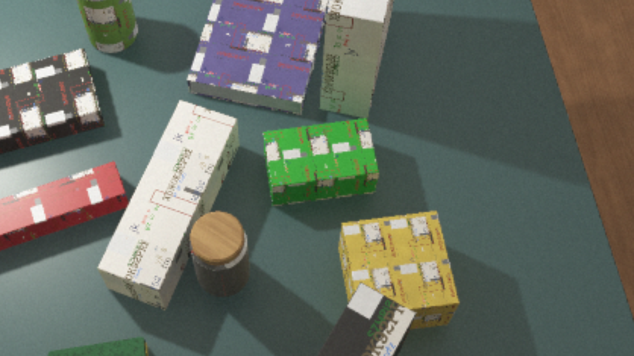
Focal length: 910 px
Input: Which is farther out, the spot at (454, 112) or the spot at (158, 250)?
Output: The spot at (454, 112), it's more distant.
Input: depth of the spot at (82, 353)
Report lengths in cm. No need to be exact.
Output: Roughly 98 cm from the viewpoint.
Input: For this image, determine the depth of the spot at (146, 352). Report lengths in cm. No need to be exact.
Output: 99 cm from the camera.
Input: How far into the scene is the box at pixel (361, 6), counting from the camera? Report lengths in cm. No need to be exact.
Output: Its depth is about 97 cm.
